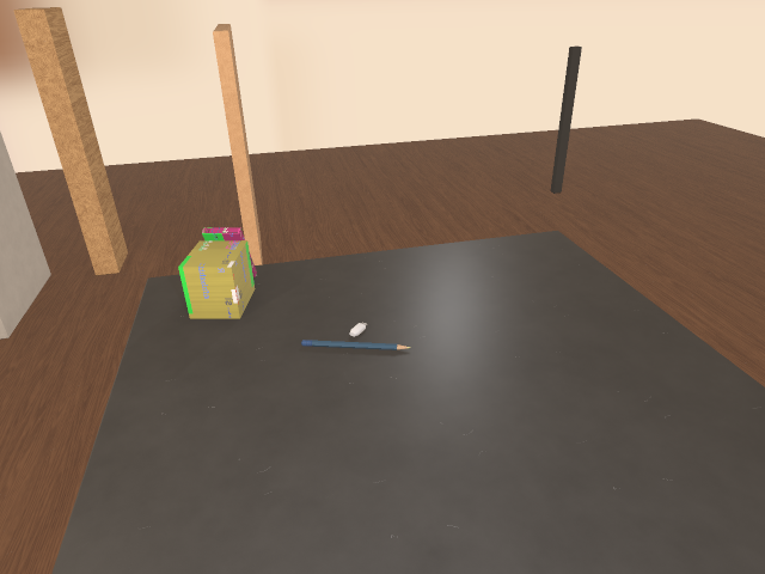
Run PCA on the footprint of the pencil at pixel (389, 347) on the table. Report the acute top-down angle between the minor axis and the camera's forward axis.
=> 6°.
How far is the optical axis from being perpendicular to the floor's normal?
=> 29°.
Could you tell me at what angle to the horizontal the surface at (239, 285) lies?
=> 89°.
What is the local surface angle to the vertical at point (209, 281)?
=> 0°.
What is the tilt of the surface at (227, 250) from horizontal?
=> 0°.
